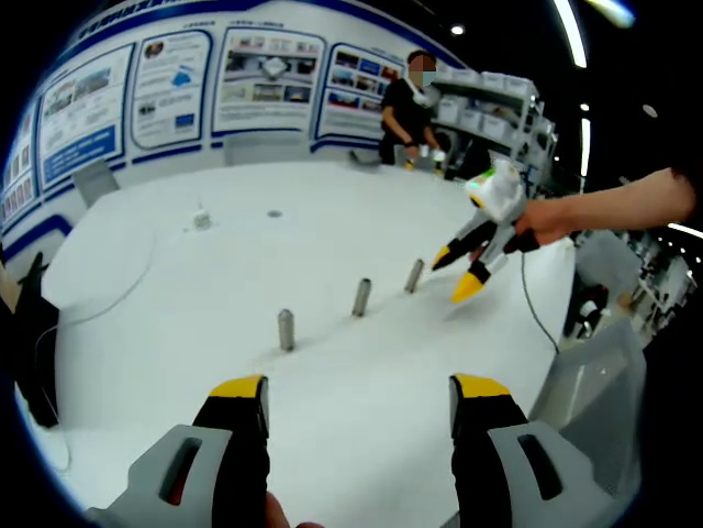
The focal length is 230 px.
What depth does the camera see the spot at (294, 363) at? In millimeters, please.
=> 229 millimeters.
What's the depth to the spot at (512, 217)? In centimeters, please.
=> 25.4 centimeters.
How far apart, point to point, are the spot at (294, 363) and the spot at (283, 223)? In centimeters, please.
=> 32.4 centimeters.
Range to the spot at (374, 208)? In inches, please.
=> 25.0 inches.
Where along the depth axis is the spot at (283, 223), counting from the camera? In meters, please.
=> 0.472 meters.
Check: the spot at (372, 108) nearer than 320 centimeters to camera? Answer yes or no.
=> Yes.
